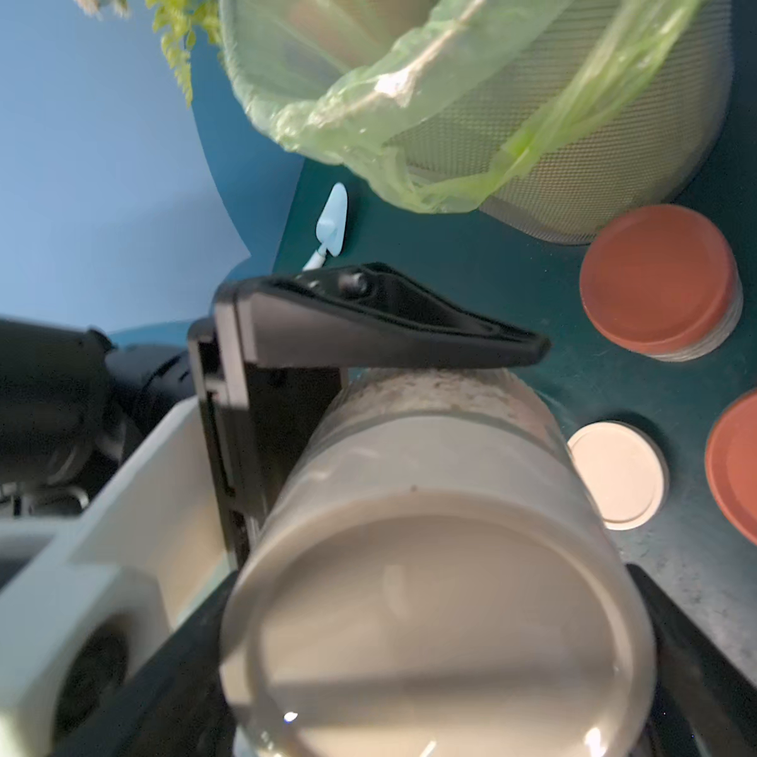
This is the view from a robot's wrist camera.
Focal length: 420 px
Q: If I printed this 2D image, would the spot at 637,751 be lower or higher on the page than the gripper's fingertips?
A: lower
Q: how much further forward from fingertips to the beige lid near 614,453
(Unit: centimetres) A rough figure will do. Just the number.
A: 22
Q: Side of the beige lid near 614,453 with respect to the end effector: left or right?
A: right
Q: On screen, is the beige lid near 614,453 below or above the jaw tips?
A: above
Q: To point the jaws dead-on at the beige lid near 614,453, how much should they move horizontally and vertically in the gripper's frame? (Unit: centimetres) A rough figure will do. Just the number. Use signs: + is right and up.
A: (16, -14)
